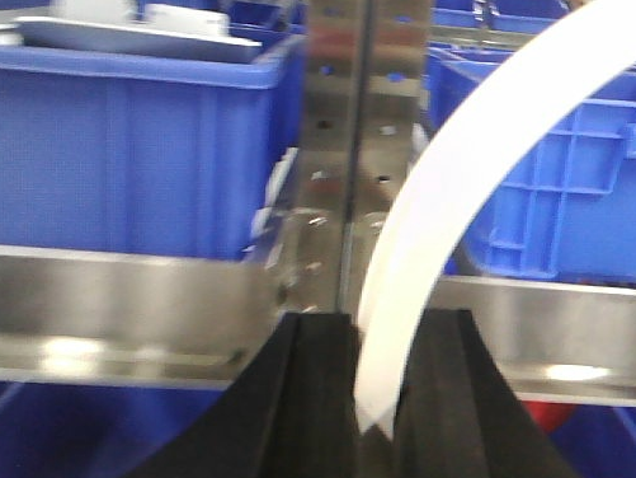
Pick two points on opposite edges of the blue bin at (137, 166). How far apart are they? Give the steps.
Actual size: about 15.1 cm
Edge pixels: (137, 56), (137, 252)
Apparent size = 252 - 56 = 196 px
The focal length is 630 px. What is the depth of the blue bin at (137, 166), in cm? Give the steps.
Distance from the camera = focal length * actual size / apparent size = 630 * 15.1 / 196 = 48.5 cm
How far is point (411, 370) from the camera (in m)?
0.092
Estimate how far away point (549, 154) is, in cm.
52.2
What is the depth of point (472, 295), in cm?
51.7
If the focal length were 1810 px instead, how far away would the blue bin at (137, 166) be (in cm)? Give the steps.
Distance from the camera = focal length * actual size / apparent size = 1810 * 15.1 / 196 = 139.4 cm
